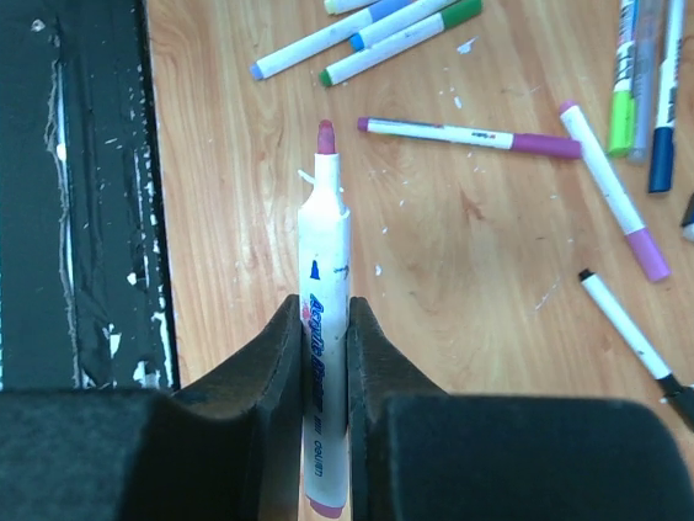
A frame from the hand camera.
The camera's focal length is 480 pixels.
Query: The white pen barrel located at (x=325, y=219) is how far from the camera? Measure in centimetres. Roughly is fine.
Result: 11
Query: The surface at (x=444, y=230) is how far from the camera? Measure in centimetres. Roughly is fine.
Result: 30
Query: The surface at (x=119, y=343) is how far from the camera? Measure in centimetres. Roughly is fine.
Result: 32
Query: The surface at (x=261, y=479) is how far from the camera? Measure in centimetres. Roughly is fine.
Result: 7
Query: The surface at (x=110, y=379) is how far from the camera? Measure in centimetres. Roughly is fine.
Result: 31
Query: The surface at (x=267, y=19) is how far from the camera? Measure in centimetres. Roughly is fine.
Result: 35
